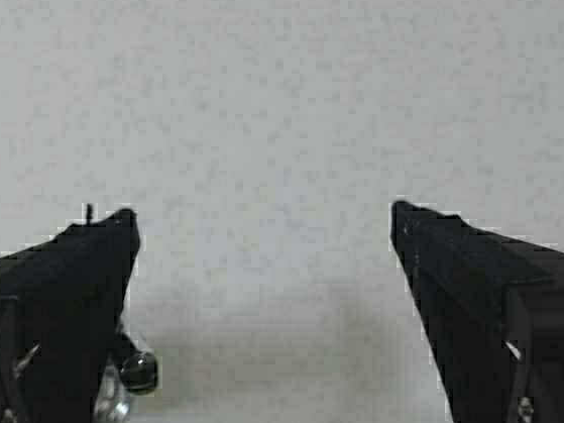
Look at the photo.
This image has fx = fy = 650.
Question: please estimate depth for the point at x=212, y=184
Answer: That's 43.3 centimeters.

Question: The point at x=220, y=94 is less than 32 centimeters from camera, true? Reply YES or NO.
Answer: NO

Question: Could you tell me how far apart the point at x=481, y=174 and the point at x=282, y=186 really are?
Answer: Close to 13.1 centimeters.

